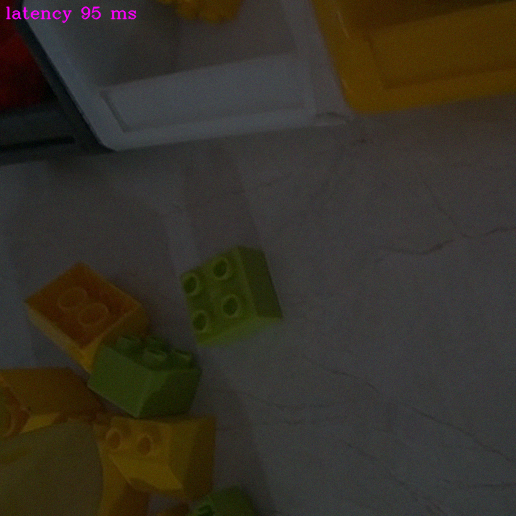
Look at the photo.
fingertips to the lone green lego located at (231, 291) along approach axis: 5.4 inches
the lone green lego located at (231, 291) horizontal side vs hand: left
